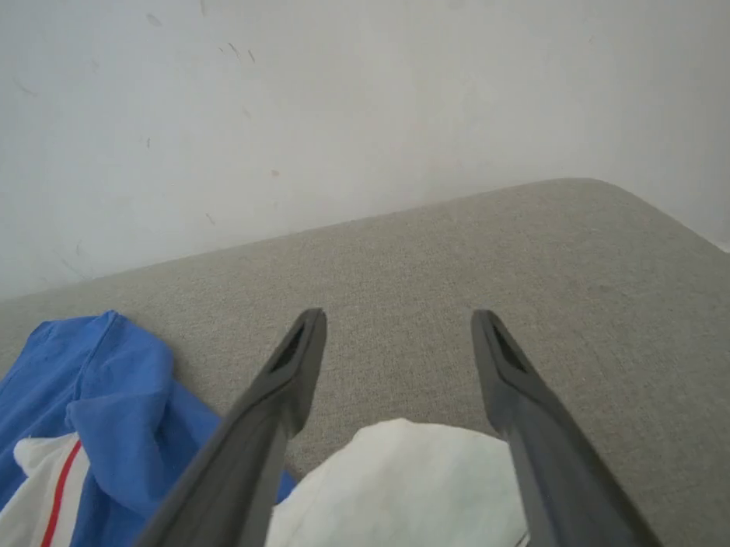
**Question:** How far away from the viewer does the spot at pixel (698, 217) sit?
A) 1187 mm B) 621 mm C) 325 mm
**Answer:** B

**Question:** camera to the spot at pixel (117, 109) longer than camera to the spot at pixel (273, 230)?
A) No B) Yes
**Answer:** A

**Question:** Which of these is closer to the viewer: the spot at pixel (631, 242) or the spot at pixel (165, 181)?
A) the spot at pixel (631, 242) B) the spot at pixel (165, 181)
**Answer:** A

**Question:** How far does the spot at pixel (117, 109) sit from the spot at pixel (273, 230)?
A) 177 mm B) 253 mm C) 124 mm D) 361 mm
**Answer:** B

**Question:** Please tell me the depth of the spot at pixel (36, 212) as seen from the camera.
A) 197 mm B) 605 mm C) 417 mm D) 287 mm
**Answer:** B

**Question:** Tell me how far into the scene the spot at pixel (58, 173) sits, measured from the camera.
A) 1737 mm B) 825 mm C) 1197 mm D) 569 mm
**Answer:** D

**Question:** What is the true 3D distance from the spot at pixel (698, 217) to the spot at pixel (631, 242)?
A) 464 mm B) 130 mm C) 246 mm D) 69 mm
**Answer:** A

